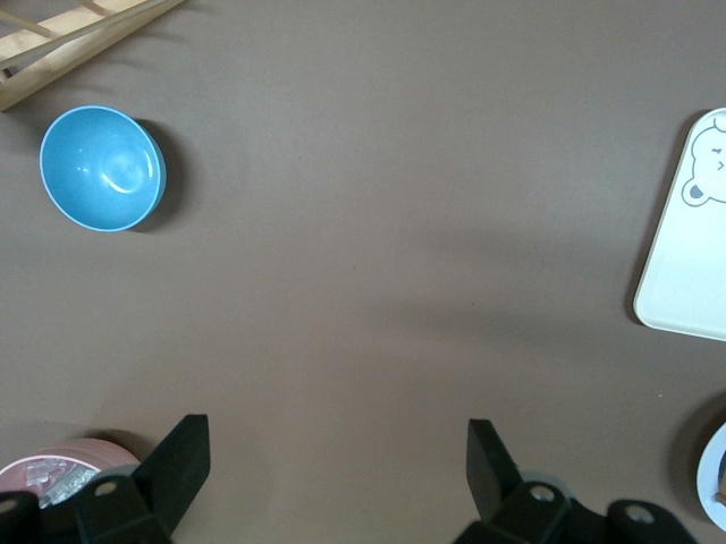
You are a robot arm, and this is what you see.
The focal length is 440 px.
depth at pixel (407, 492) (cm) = 62
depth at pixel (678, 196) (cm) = 52
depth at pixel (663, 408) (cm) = 58
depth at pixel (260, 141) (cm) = 52
